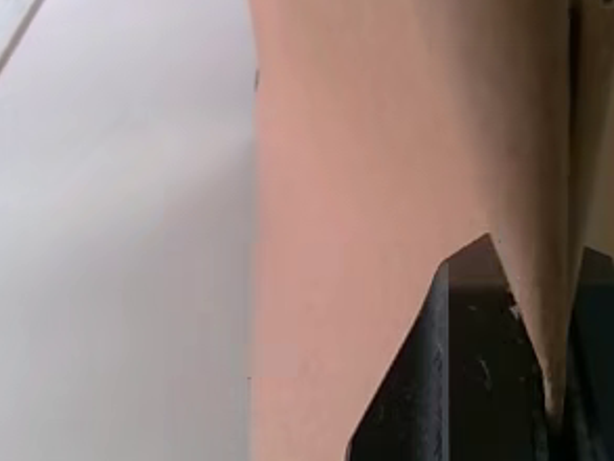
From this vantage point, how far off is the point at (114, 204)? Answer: around 0.254m
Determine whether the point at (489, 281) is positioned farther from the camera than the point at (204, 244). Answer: no
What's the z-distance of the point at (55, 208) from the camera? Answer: around 0.257m
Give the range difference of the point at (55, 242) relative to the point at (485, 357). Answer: around 0.182m
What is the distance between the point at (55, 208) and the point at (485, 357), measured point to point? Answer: around 0.211m
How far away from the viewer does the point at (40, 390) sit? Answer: around 0.212m
